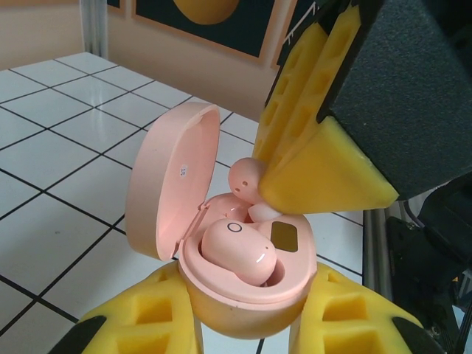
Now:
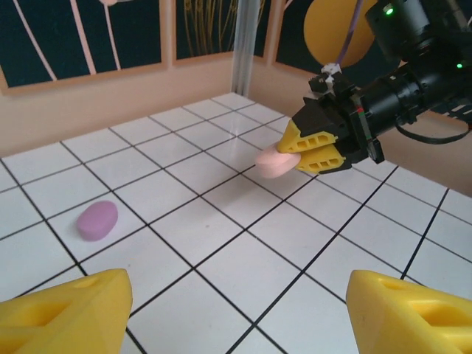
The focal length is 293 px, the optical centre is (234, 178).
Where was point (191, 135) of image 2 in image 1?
[27, 108]
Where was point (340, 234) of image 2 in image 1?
hidden
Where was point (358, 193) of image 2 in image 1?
hidden
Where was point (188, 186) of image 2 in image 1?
[25, 180]
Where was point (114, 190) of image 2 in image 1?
out of view
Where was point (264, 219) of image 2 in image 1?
hidden
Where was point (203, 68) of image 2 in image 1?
[36, 15]
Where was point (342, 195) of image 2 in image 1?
[225, 168]
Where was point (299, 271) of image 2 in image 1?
hidden
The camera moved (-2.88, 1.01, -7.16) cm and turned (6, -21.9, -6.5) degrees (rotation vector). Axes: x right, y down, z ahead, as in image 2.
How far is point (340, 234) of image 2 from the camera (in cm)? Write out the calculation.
In image 1: hidden, so can't triangulate
Estimated depth ≈ 44.1 cm
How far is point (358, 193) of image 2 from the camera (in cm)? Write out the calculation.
In image 1: hidden, so can't triangulate
Estimated depth ≈ 53.0 cm
